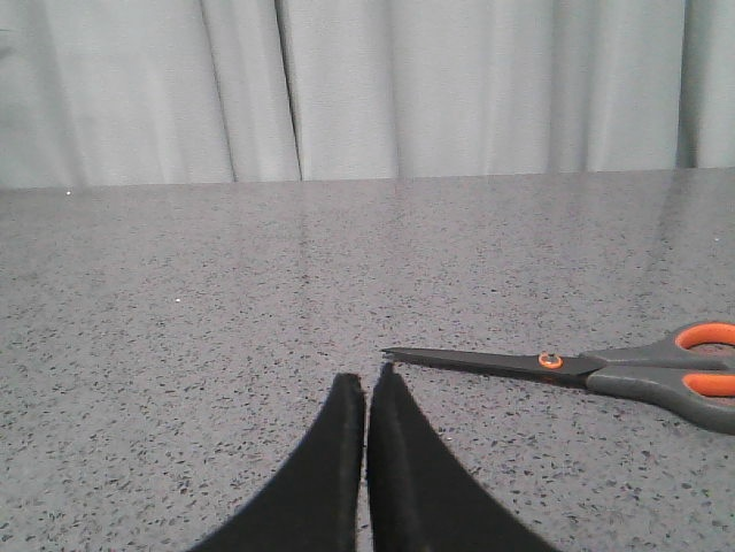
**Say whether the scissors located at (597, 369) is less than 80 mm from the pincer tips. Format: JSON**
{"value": false}

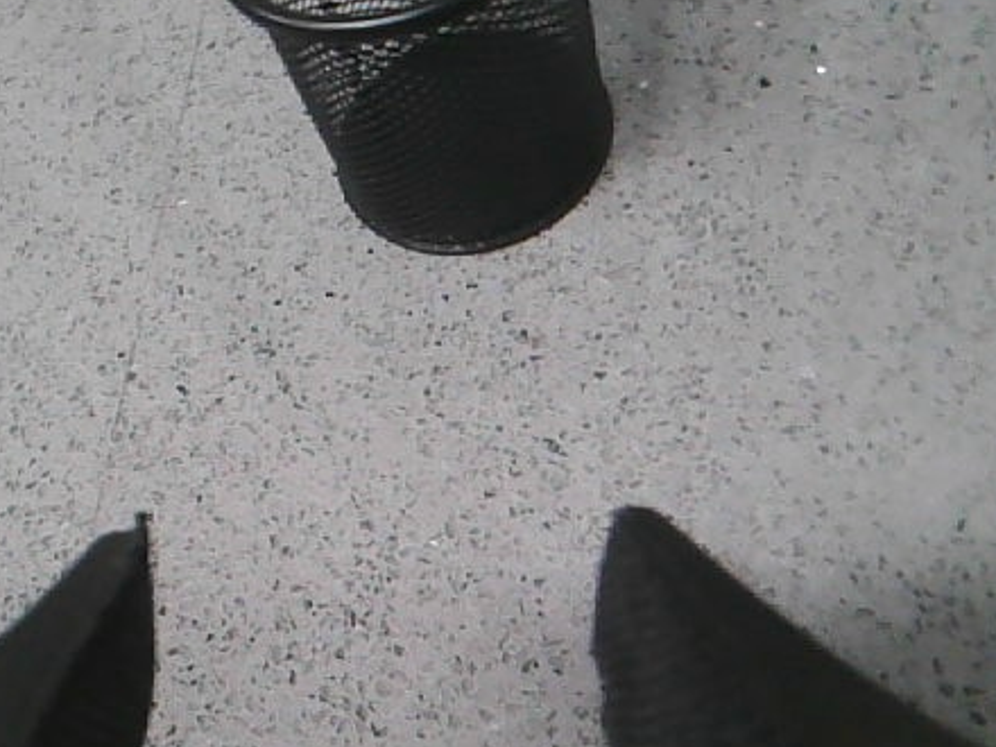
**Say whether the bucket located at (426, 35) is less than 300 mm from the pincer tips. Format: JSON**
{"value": true}

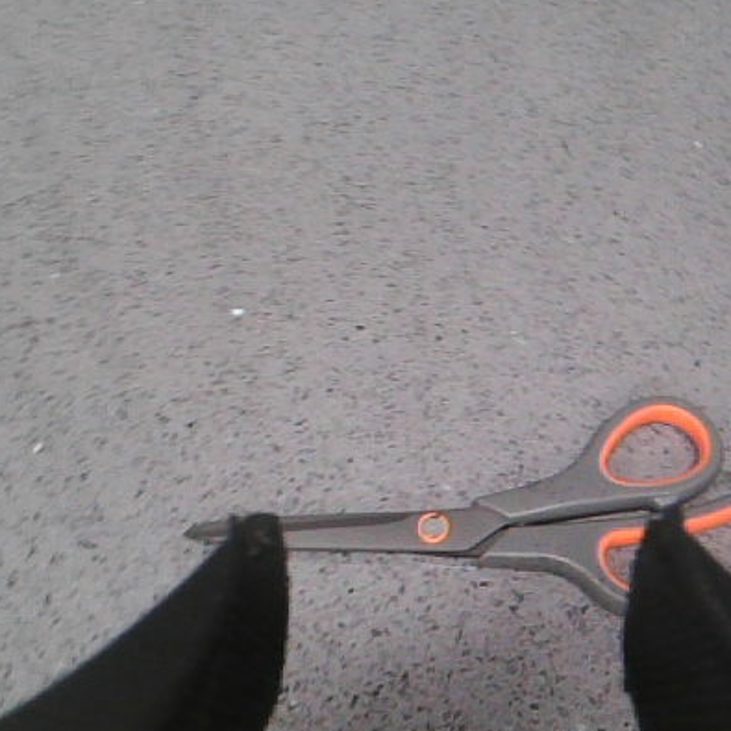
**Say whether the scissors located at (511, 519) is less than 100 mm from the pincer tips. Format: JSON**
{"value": false}

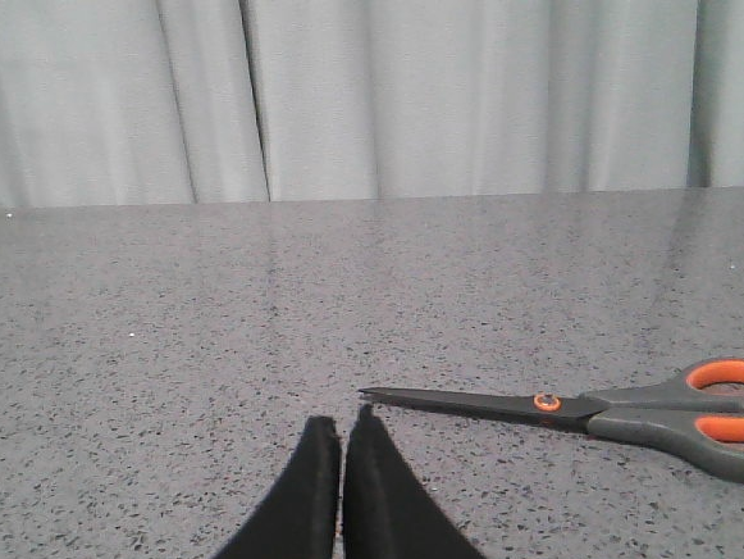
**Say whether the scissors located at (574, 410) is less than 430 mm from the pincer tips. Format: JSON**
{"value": true}

